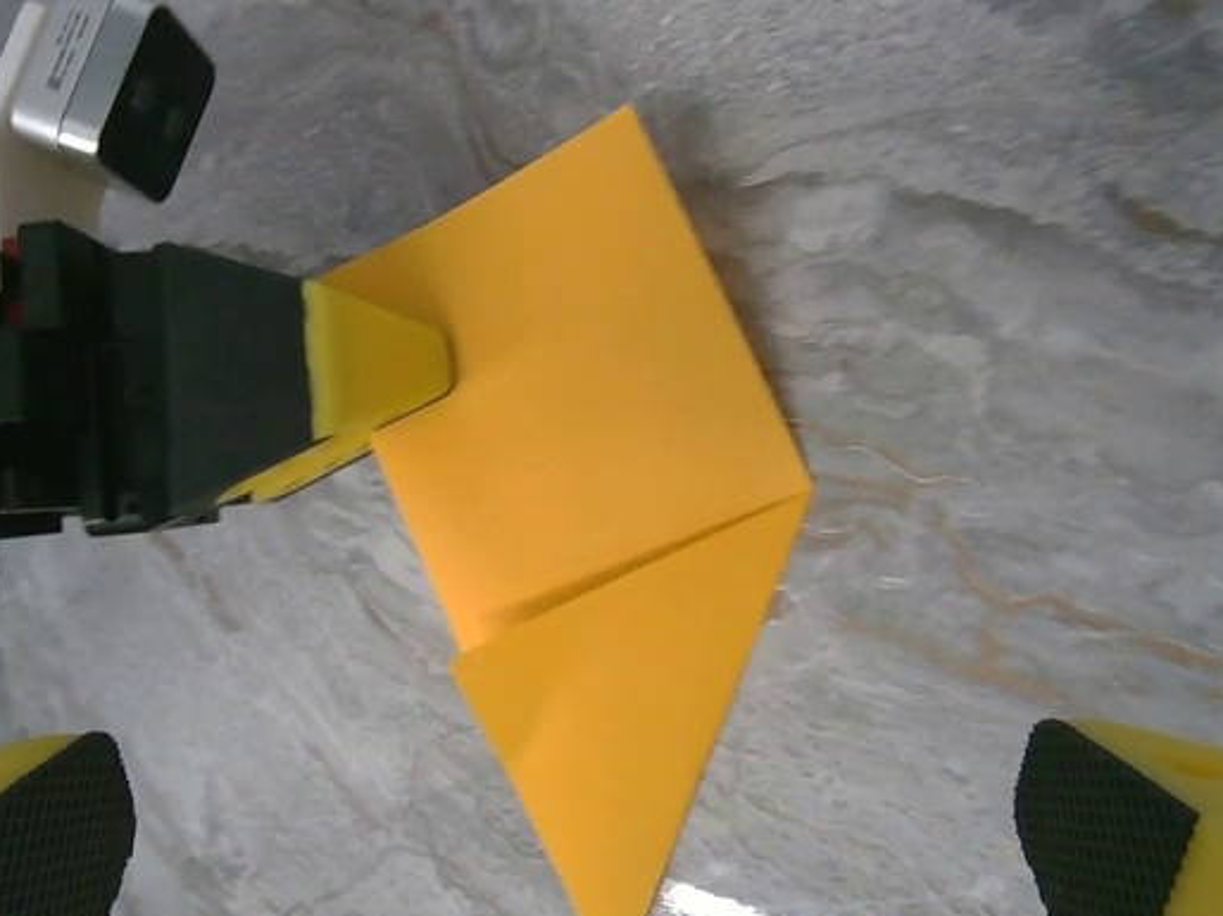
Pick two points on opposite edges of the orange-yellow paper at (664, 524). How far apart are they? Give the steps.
True size ≈ 9.7 cm
Opposite edges: (452, 626), (800, 460)
Size in pixels = √((800 − 452)² + (626 − 460)²) = 386 px
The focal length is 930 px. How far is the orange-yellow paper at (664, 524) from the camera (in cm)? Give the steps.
Distance = focal length × true size ÷ size in pixels = 930 × 9.7 ÷ 386 = 23.4 cm
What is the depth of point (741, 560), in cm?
21.2
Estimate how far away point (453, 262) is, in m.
0.24
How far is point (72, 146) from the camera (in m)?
0.22
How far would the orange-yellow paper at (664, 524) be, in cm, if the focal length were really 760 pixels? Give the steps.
Distance = focal length × true size ÷ size in pixels = 760 × 9.7 ÷ 386 = 19.1 cm
